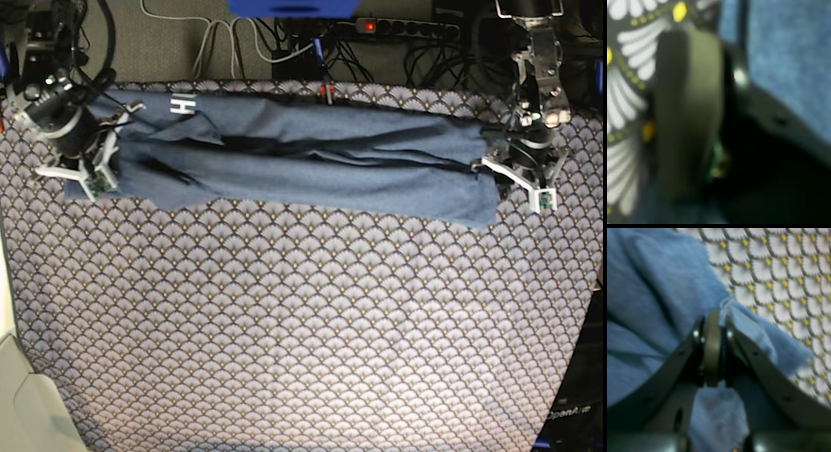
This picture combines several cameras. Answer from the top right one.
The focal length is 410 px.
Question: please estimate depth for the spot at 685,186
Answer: 9.7 centimetres

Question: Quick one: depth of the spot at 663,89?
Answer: 9.9 centimetres

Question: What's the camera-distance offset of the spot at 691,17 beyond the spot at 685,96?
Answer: 4.3 centimetres

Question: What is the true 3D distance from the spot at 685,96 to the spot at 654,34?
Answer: 4.8 centimetres

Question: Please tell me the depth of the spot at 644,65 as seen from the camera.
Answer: 12.9 centimetres

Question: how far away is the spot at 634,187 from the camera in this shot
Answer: 12.3 centimetres

